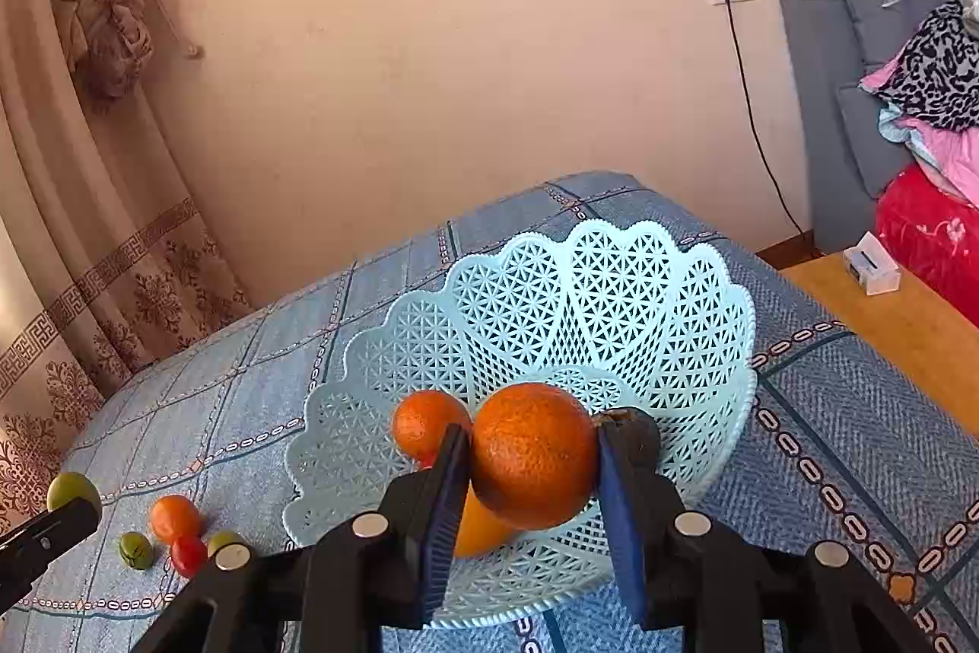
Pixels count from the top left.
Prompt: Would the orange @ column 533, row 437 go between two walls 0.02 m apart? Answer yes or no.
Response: No

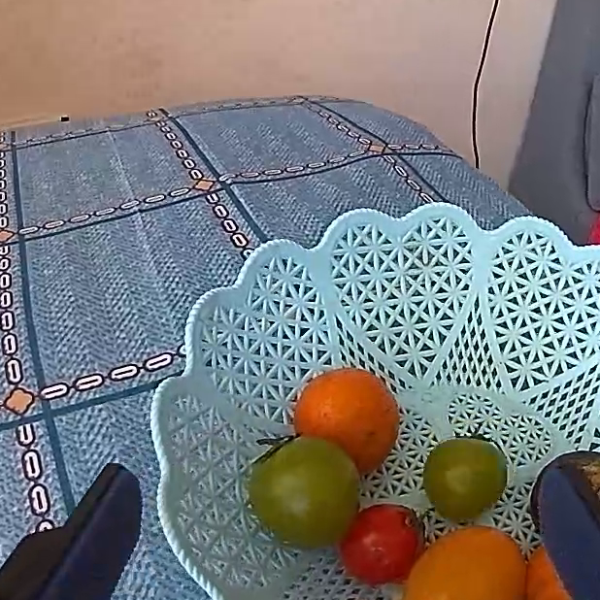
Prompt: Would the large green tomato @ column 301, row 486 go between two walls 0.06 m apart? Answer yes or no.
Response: Yes

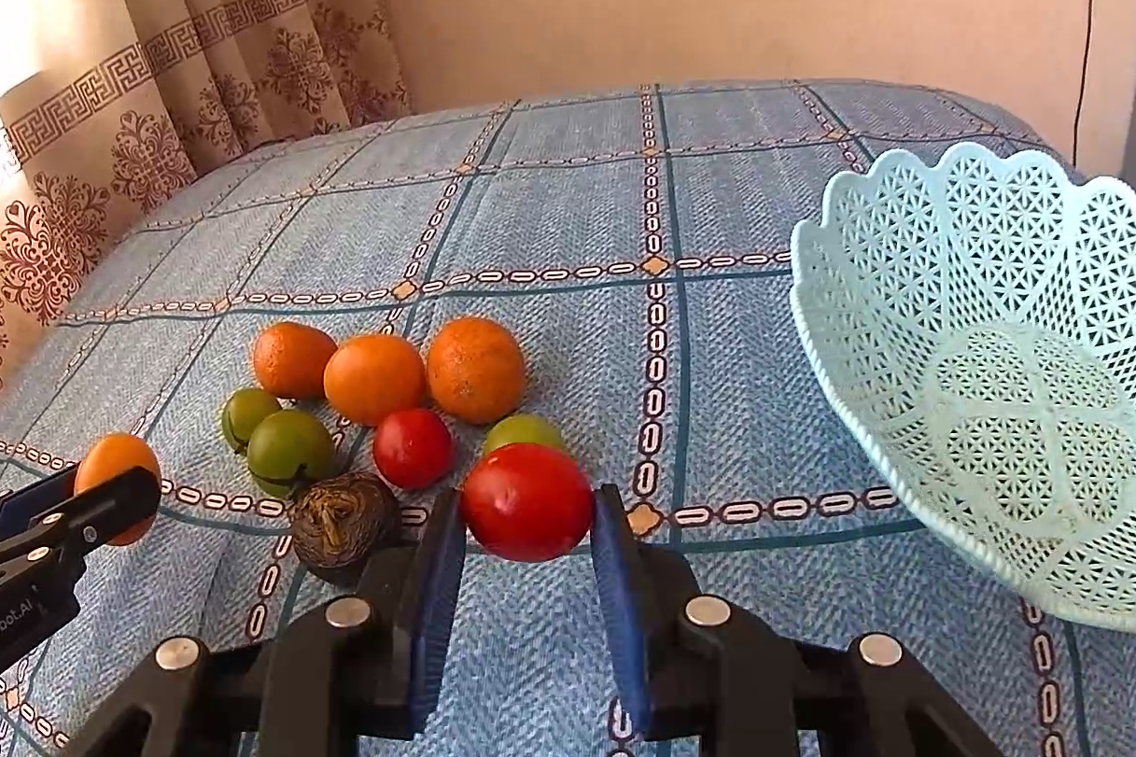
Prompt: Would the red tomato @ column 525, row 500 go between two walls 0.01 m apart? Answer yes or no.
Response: No

